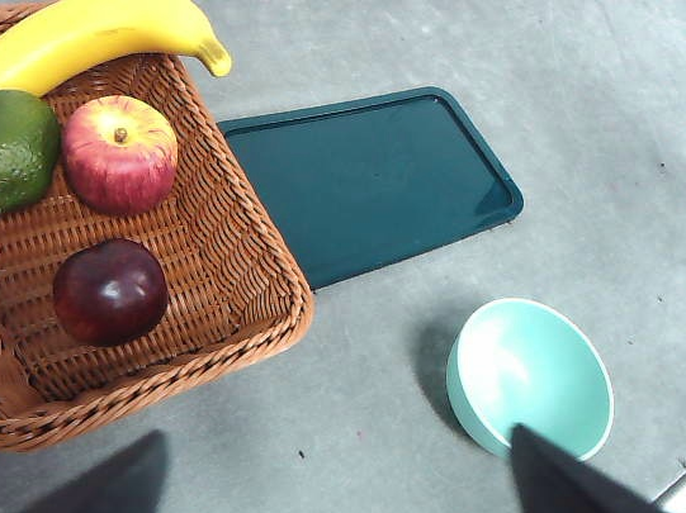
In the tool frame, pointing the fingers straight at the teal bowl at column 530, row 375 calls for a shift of 150 millimetres right and 142 millimetres down.
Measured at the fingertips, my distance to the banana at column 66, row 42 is 365 millimetres.
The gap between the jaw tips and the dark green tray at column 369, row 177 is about 404 millimetres.
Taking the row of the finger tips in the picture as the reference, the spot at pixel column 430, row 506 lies below it.
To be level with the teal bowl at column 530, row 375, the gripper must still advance 304 millimetres.
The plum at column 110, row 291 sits 226 millimetres from the gripper's fingertips.
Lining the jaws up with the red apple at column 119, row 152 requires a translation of 133 millimetres left and 35 millimetres up.
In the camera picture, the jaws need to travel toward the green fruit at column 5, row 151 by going up.
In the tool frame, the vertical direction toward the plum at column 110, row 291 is down.
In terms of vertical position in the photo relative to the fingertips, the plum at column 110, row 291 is further up.
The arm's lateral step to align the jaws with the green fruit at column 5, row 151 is 196 millimetres left.
